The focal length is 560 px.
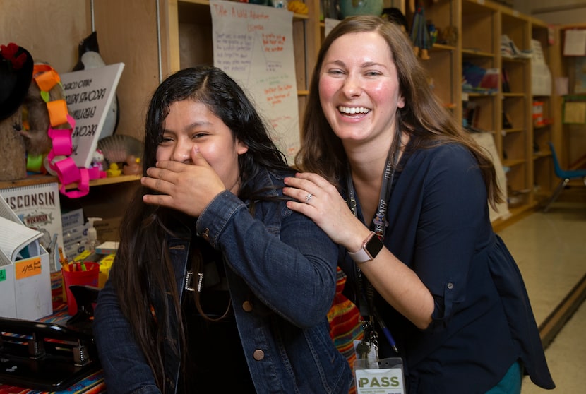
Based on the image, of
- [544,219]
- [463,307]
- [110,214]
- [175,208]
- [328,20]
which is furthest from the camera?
[544,219]

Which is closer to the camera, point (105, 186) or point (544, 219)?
point (105, 186)

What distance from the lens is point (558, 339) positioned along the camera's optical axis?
9.94ft

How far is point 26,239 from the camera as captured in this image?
1396 mm

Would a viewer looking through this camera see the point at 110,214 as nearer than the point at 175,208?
No

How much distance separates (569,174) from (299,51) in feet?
14.1

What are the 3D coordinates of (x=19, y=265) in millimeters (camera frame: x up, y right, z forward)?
(-167, -665, 1353)

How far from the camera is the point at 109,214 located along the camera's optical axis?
7.70ft

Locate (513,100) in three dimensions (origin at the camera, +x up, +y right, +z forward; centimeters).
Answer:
(112, 256, 646)

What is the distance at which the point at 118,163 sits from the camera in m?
2.22

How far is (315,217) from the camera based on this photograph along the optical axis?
117 centimetres

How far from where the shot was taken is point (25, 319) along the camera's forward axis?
4.40ft

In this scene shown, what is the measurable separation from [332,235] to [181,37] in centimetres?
201

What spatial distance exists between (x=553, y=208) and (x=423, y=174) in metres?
5.94

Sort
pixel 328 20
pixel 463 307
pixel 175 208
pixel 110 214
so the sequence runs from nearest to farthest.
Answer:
pixel 175 208 < pixel 463 307 < pixel 110 214 < pixel 328 20

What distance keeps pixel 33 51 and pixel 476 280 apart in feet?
6.13

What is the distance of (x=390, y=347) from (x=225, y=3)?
175 cm

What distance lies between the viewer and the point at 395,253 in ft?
4.65

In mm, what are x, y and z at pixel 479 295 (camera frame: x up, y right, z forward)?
(-244, 463, 1381)

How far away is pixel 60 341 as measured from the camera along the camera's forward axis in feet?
4.25

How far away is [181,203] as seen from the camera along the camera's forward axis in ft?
3.47

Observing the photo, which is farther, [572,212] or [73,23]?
[572,212]

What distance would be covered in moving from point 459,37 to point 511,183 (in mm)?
2375
